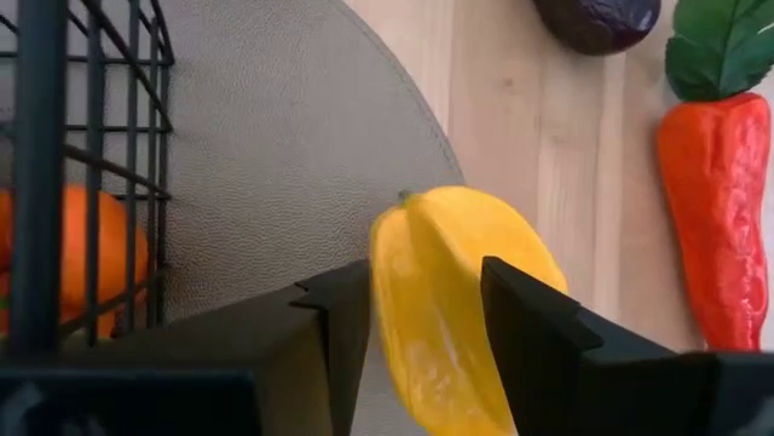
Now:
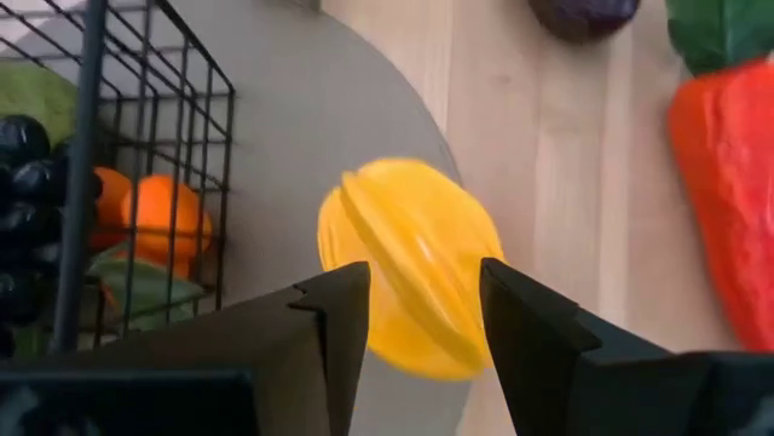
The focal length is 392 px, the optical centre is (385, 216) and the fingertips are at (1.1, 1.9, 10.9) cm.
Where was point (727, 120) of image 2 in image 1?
[721, 149]
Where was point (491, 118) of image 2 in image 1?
[494, 122]
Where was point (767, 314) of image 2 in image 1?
[740, 327]
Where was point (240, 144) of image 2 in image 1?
[180, 135]
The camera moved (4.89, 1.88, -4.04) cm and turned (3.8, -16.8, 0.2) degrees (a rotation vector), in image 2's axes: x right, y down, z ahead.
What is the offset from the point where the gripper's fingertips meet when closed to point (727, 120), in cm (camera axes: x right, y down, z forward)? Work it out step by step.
Match in image 1: (721, 149)
Lens distortion: small
With the camera's turn undone = (721, 149) rotated by (-3.8, 16.8, -0.2) degrees = (991, 152)
Parallax in x = 991 - 727 = 264 px
Pixels from centre = 991 - 385 = 606 px
Depth = (focal length * move right - pixels from centre * move ahead) / parallax = (392 * 4.89 - 606 * (-4.04)) / 264 = (1916.88 - (-2448.24)) / 264 = 4365.12 / 264 = 16.5 cm
Right of the camera ~ 14.6 cm
Down from the camera ~ -4.1 cm
From the fingertips = (right, down, depth) - fingertips = (14.6, -4.1, 16.5) - (1.1, 1.9, 10.9) = (13.5, -6.0, 5.6) cm
If I closed now, would that point be between the fingertips? no
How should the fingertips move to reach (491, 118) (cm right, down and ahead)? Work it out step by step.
Match in image 1: (494, 122)
Lens distortion: small
With the camera's turn undone = (494, 122) rotated by (-3.8, 16.8, -0.2) degrees = (630, 138)
Parallax in x = 630 - 491 = 139 px
Pixels from centre = 630 - 385 = 245 px
Depth = (focal length * move right - pixels from centre * move ahead) / parallax = (392 * 4.89 - 245 * (-4.04)) / 139 = (1916.88 - (-989.8)) / 139 = 2906.68 / 139 = 20.9 cm
Right of the camera = (x - centre x) * depth / focal length = (491 - 385) * 20.9 / 392 = 5.7 cm
Down from the camera = (y - centre y) * depth / focal length = (118 - 216) * 20.9 / 392 = -5.2 cm
From the fingertips = (right, down, depth) - fingertips = (5.7, -5.2, 20.9) - (1.1, 1.9, 10.9) = (4.6, -7.1, 10.0) cm
If I closed now, would that point be between the fingertips? no
